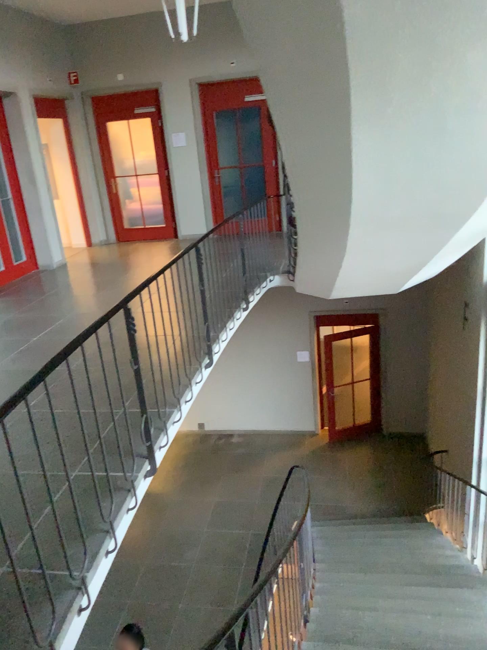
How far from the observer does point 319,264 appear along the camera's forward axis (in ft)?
15.7

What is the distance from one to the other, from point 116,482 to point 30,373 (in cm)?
181

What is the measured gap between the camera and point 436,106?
7.17 feet

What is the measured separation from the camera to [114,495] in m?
2.75

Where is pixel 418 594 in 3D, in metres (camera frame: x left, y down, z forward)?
(-1.49, 2.33, 4.55)

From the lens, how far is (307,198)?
3.38 m

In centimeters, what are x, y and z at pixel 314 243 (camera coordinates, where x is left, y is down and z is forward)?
(-57, -59, 429)

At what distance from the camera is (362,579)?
483cm

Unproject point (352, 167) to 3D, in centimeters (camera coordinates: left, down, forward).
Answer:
(-56, -76, 274)

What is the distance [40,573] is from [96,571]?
0.73 ft

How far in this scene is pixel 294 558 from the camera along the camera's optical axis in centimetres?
308

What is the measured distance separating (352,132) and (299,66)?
0.46 meters

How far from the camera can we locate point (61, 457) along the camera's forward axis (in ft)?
6.20

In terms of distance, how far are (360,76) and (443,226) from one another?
1.87m

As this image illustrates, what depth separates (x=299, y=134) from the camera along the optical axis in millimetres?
2572

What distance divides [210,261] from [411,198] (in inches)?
70.0

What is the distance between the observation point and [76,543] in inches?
93.4
